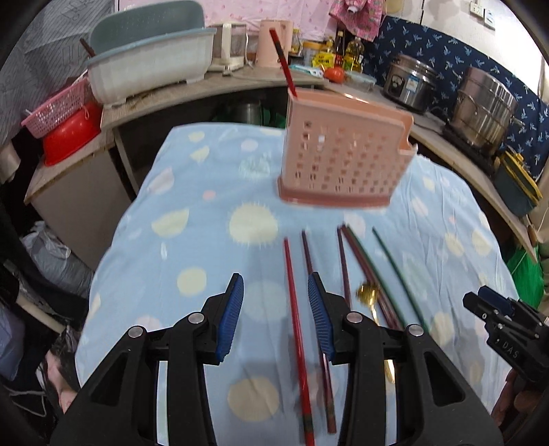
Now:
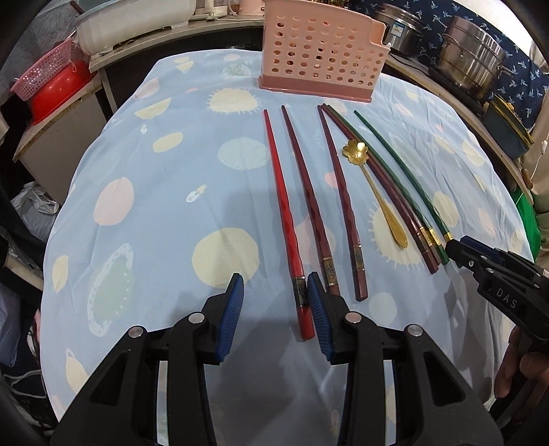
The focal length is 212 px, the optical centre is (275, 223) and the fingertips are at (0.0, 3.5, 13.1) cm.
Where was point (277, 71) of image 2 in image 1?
[299, 184]
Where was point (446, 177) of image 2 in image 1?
[449, 290]
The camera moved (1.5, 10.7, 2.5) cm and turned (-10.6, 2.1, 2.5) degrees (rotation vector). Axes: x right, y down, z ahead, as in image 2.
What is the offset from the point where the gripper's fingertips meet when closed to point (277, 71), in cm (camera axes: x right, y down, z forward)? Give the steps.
Same point in image 1: (299, 184)
Lens distortion: too large to triangulate
Estimated depth ≈ 23.9 cm
Right of the camera ≈ 0.4 cm
Down from the camera ≈ -21.0 cm
From the fingertips = (right, down, depth) − fingertips = (0.4, -21.0, 23.9) − (0.0, 3.5, 13.1) = (0.4, -24.5, 10.8) cm
Between the fingers? no
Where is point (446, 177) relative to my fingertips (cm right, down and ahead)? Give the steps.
Same point in image 1: (449, 290)
Lens distortion: too large to triangulate
Estimated depth ≈ 21.3 cm
Right of the camera ≈ 23.3 cm
Down from the camera ≈ -6.1 cm
From the fingertips = (right, down, depth) − fingertips = (23.3, -6.1, 21.3) − (0.0, 3.5, 13.1) = (23.3, -9.6, 8.2) cm
Between the fingers? no
